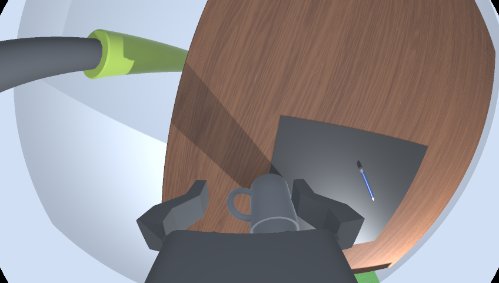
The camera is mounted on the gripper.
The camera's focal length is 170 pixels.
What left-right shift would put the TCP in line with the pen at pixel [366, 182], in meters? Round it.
right 0.23
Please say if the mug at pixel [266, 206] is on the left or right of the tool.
right
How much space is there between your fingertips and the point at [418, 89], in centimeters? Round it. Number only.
37
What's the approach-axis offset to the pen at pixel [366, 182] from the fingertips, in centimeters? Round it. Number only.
13
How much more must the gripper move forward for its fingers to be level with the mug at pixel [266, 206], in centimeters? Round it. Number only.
6
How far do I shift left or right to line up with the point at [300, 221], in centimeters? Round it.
right 11
